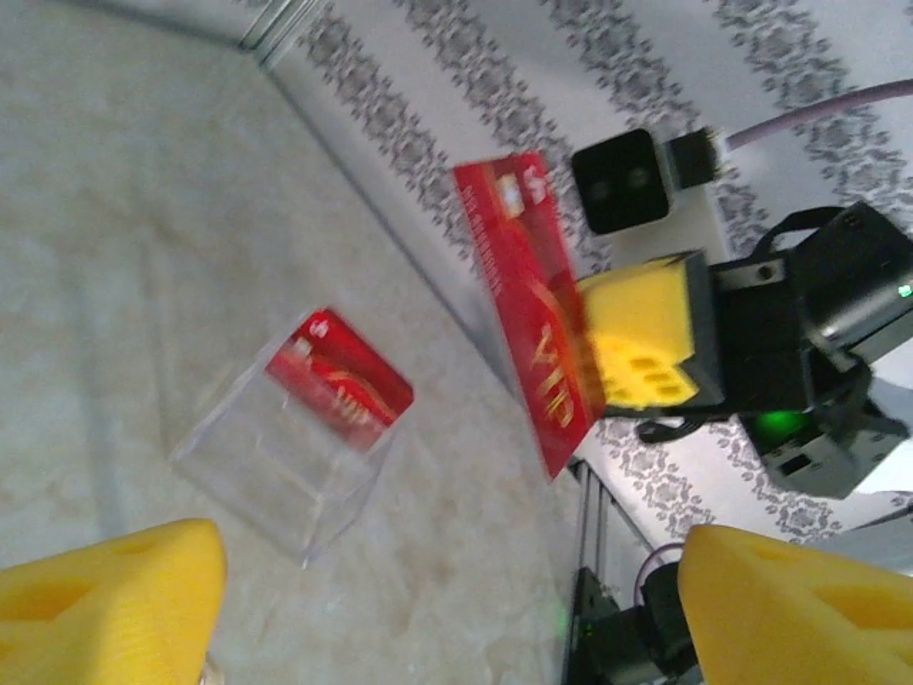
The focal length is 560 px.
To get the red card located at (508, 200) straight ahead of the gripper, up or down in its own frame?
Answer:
up
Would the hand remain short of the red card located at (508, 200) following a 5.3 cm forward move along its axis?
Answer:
yes
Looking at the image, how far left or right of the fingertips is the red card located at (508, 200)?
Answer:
right: 15 mm
